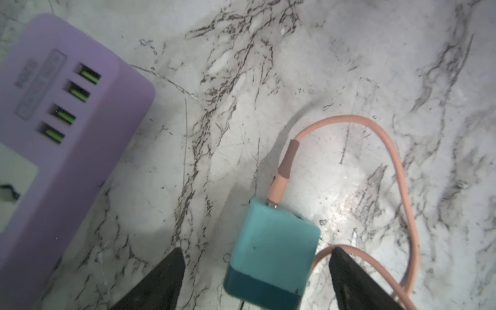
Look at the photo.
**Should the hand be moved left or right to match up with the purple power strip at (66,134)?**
left

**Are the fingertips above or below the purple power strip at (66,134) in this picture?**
below

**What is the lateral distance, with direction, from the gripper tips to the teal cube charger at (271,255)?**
right 8 mm

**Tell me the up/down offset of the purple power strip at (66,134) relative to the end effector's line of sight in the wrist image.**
up 62 mm

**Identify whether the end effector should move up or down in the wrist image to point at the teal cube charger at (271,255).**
up

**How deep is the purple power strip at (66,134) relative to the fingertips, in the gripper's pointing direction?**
12 mm

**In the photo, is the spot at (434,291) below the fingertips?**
yes

